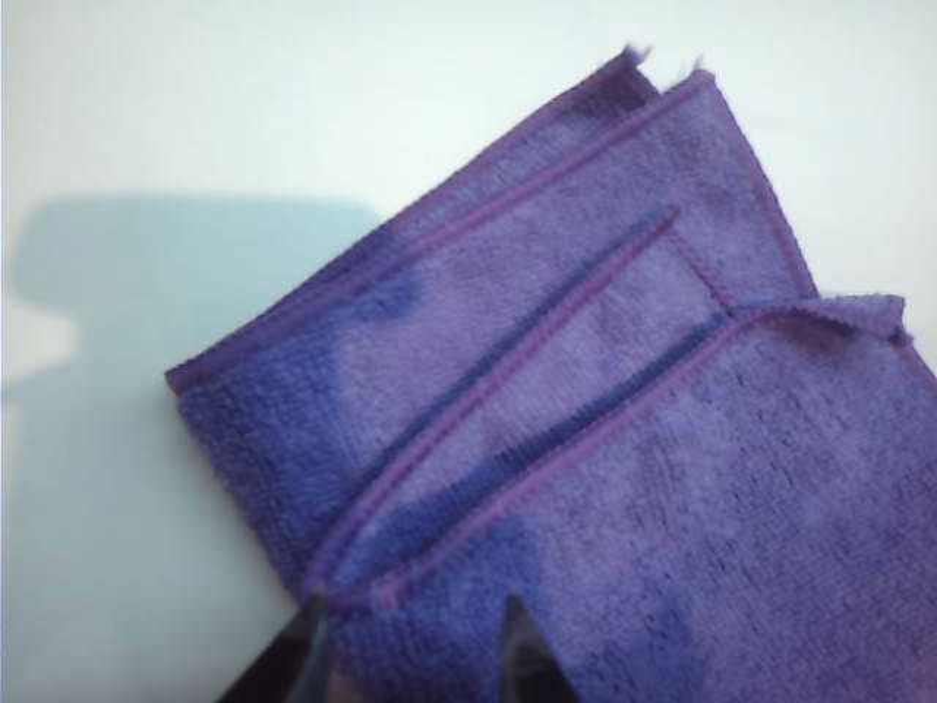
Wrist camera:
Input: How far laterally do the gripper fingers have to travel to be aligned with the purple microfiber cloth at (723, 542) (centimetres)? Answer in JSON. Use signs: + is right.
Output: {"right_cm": 6.5}
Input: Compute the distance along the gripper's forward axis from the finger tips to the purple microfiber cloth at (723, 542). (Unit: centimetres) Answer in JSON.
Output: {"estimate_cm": 5.0}
